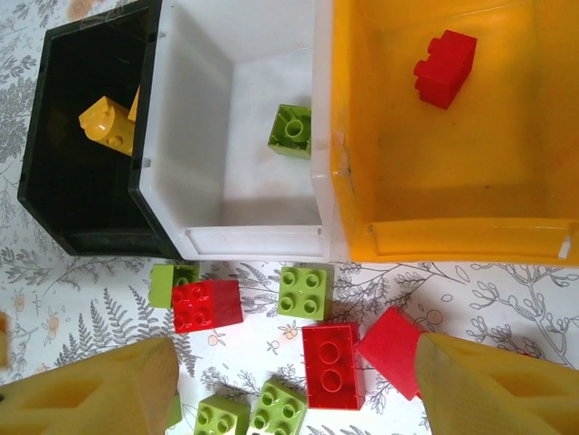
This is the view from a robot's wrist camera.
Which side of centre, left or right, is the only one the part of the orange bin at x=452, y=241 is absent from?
left

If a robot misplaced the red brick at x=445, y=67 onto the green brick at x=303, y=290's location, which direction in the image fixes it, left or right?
right

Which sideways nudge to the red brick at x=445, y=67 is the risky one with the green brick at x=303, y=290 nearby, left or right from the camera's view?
left

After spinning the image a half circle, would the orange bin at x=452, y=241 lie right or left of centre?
left

